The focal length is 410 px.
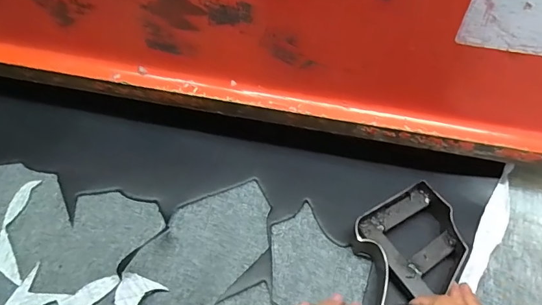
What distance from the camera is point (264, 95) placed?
0.463 m

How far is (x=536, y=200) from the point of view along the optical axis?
1.525ft

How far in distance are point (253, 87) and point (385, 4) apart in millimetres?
168

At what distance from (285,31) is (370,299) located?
27.3 cm

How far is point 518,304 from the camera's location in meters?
0.390

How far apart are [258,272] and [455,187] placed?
257mm

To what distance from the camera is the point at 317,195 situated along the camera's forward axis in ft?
1.528

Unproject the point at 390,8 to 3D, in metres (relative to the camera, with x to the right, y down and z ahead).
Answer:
(0.106, -0.127, 0.357)

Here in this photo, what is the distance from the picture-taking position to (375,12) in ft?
1.194

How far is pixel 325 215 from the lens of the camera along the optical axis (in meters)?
0.449

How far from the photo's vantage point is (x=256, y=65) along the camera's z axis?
17.10 inches

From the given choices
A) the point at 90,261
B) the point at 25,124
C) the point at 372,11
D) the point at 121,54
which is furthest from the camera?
the point at 25,124

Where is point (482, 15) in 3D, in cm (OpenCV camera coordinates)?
(18.2, -11.7, 34.2)

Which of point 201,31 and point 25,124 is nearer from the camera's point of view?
point 201,31

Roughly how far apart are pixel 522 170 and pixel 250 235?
1.135 feet

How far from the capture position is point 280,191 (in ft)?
1.533

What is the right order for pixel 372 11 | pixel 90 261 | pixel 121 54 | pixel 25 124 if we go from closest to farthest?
pixel 372 11 → pixel 90 261 → pixel 121 54 → pixel 25 124

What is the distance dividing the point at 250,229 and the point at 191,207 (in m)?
0.070

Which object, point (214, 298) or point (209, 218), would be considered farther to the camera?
point (209, 218)

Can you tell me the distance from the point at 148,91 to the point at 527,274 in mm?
453

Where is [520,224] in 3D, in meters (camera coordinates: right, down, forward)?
(0.282, 0.081, 0.446)

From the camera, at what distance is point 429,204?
1.438ft
